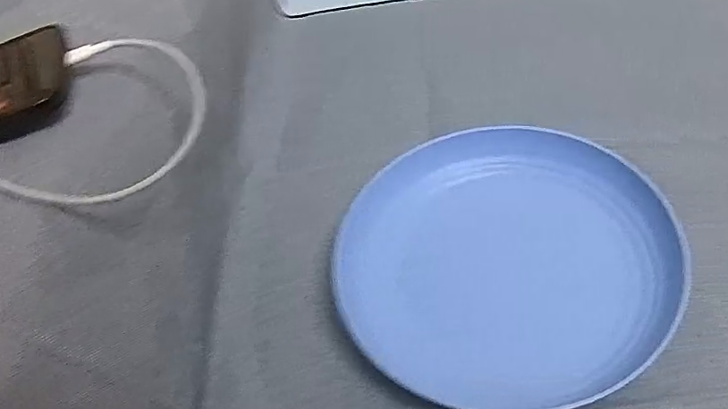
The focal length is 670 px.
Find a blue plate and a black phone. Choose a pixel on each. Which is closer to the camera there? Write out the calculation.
Blue plate: at (512, 273), depth ≈ 38.3 cm
Black phone: at (11, 87), depth ≈ 27.8 cm
Compare the depths: 27.8 < 38.3
Answer: black phone
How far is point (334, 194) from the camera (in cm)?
43.9
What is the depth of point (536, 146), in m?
0.418
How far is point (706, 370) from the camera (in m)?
0.341
